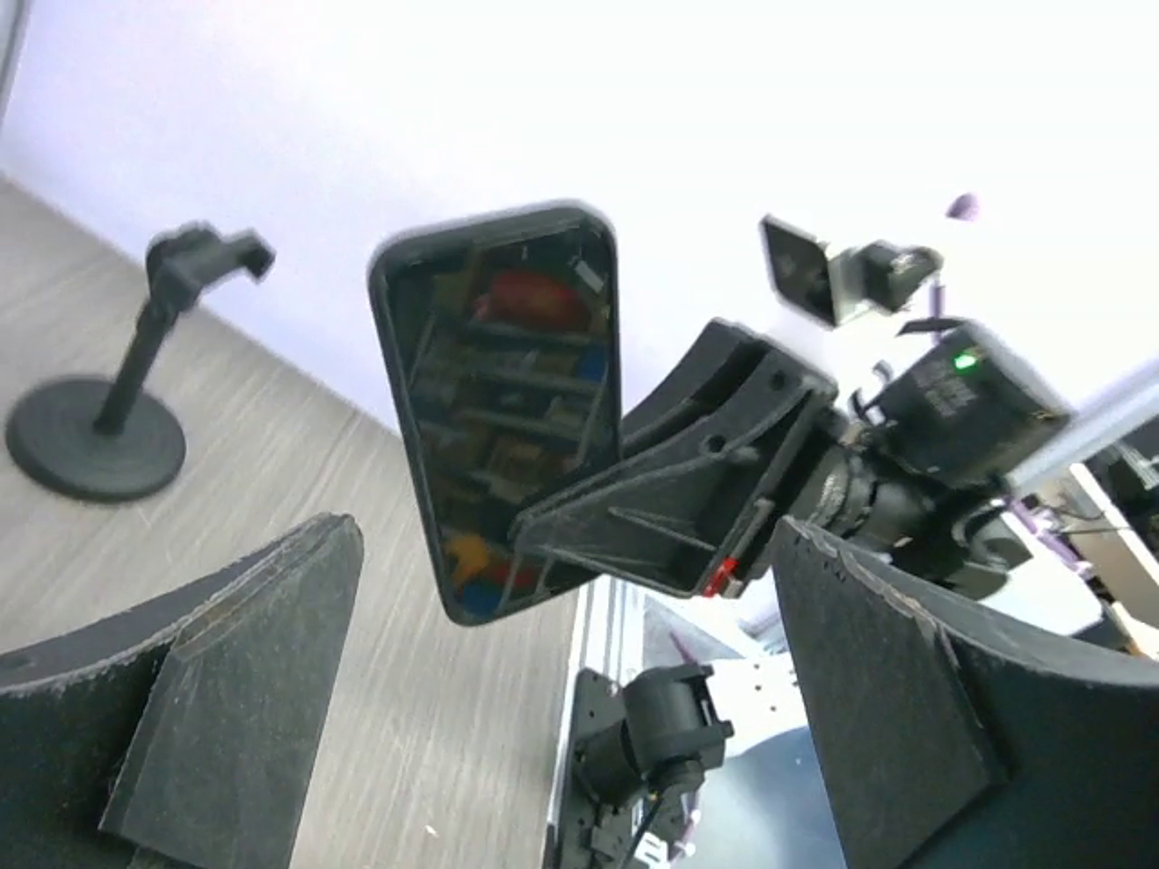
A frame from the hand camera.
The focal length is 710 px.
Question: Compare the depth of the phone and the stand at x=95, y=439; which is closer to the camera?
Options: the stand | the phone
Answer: the phone

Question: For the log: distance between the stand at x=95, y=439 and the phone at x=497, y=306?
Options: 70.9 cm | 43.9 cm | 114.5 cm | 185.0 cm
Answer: 43.9 cm

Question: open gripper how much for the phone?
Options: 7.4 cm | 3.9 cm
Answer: 7.4 cm

